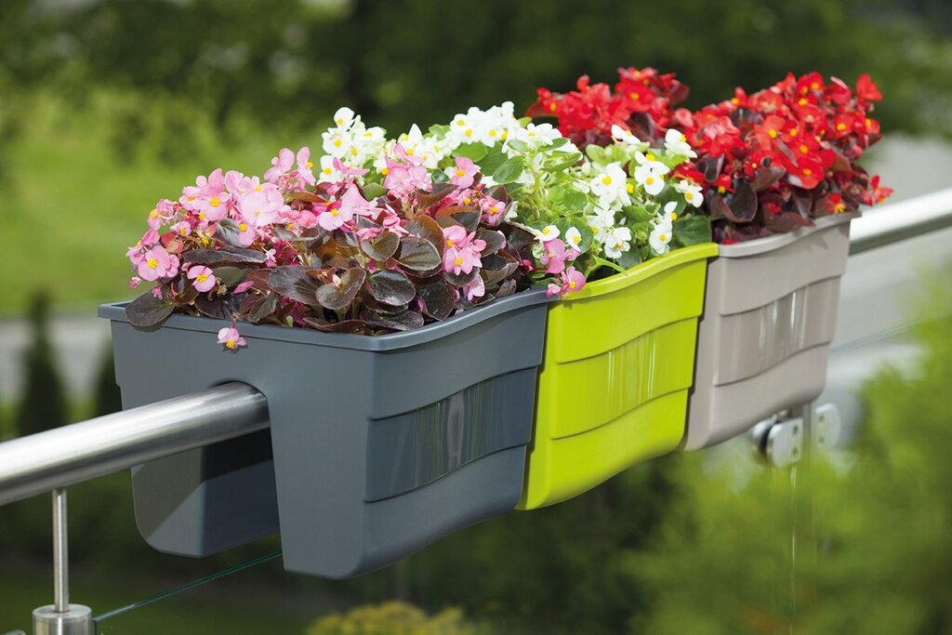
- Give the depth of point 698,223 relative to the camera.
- Approx. 80.3in.
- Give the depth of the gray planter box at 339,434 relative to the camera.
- Approx. 62.6in.
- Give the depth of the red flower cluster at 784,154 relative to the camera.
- Approx. 82.4in.
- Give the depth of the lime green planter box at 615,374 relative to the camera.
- Approx. 74.5in.
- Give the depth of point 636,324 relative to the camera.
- Approx. 75.5in.
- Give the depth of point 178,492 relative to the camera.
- Approx. 67.2in.
